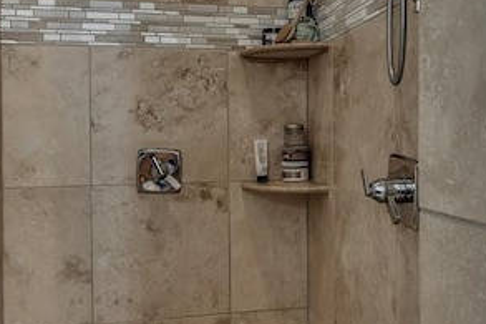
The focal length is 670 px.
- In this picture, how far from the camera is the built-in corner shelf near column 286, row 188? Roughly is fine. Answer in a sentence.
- From the viewpoint of this photo, the built-in corner shelf near column 286, row 188 is 6ft away.
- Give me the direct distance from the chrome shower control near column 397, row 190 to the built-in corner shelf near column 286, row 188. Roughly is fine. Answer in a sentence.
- The distance from the chrome shower control near column 397, row 190 to the built-in corner shelf near column 286, row 188 is 2ft.
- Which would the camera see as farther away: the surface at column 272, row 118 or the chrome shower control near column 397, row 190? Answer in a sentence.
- Of the pair the surface at column 272, row 118 and the chrome shower control near column 397, row 190, the one farther out is the surface at column 272, row 118.
